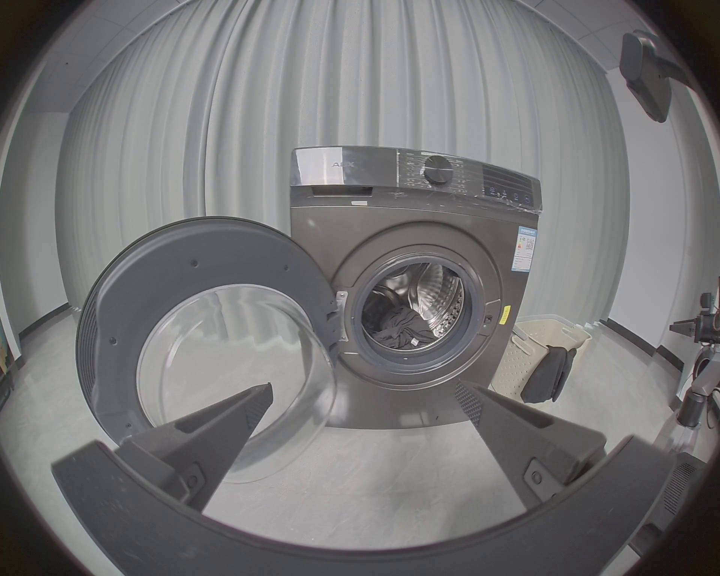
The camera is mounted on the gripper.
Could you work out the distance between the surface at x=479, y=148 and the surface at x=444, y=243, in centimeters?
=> 82.3 cm
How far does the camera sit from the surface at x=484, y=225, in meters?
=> 0.372 m
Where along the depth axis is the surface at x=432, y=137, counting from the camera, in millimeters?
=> 770 mm
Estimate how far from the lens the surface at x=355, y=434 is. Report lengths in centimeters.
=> 59.0 cm
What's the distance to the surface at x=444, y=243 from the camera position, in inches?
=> 15.8 in
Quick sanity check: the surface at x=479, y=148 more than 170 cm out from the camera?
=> no
